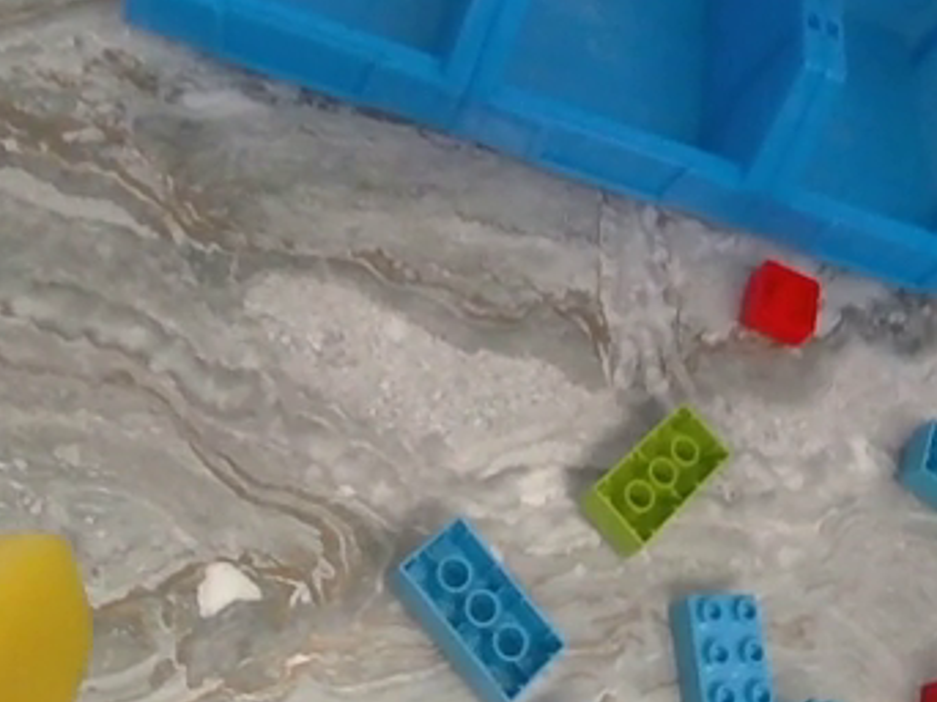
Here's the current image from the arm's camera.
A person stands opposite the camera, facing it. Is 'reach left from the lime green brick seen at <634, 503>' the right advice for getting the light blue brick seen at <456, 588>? no
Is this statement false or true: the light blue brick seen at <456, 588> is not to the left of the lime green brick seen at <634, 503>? false
